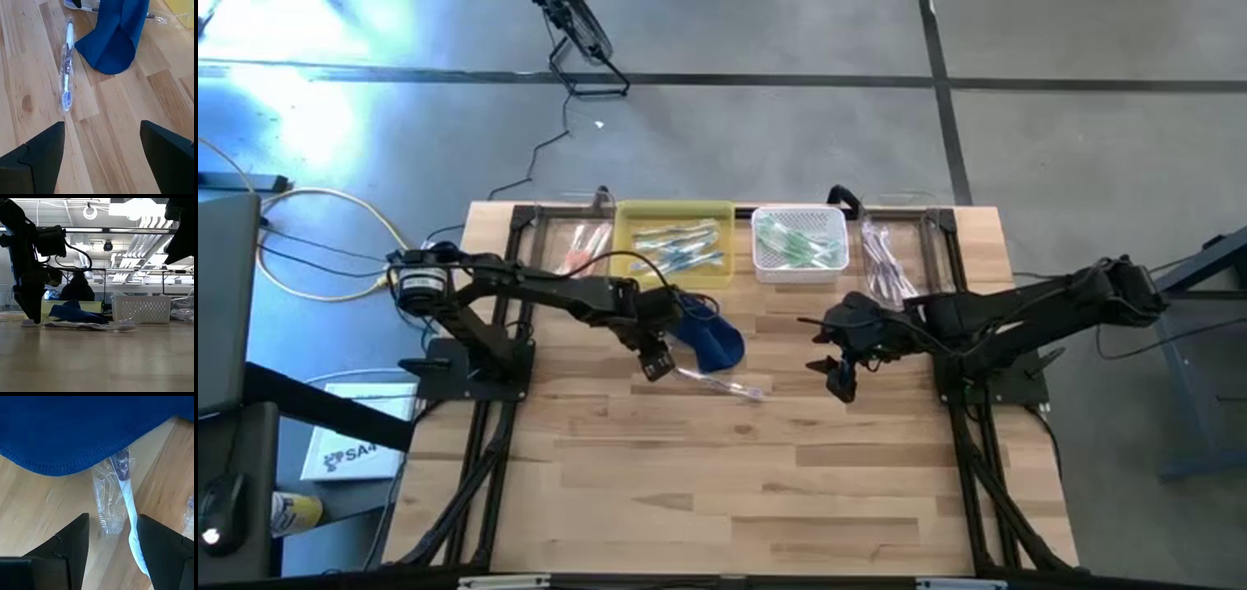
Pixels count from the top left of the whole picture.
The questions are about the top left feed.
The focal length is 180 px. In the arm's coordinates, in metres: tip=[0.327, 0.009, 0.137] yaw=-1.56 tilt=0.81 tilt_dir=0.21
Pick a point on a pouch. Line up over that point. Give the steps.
Pouch: pixel (115, 38)
Going straight down, the gripper lands at: (118, 154)
Error right in the image ≈ 0.008 m
Error up in the image ≈ 0.187 m
Image right, in the arm's axes = (cos(yaw), sin(yaw)) = (cos(-1.56), sin(-1.56)) = (0.011, -1.000)
Image up, in the arm's axes = (-sin(yaw), cos(yaw)) = (1.000, 0.011)
Move = error right × image right + error up × image up = 0.008 × (0.011, -1.000) + 0.187 × (1.000, 0.011) = (0.187, -0.006) m
Goal = tip + move = (0.327, 0.009) + (0.187, -0.006) = (0.514, 0.003) m
Length of the move = √(0.187² + (-0.006)²) = 0.187 m
Lined up already (within 0.02 m)? 0.187 ≥ 0.02, so no
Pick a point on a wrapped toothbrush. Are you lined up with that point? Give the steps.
Wrapped toothbrush: pixel (67, 76)
Going straight down, the gripper lands at: (118, 154)
Error right in the image ≈ -0.077 m
Error up in the image ≈ 0.125 m
Image right, in the arm's axes = (cos(yaw), sin(yaw)) = (cos(-1.56), sin(-1.56)) = (0.011, -1.000)
Image up, in the arm's axes = (-sin(yaw), cos(yaw)) = (1.000, 0.011)
Move = error right × image right + error up × image up = -0.077 × (0.011, -1.000) + 0.125 × (1.000, 0.011) = (0.124, 0.078) m
Goal = tip + move = (0.327, 0.009) + (0.124, 0.078) = (0.451, 0.087) m
Length of the move = √(0.124² + 0.078²) = 0.146 m
Lined up (within 0.02 m)? 0.146 ≥ 0.02, so no
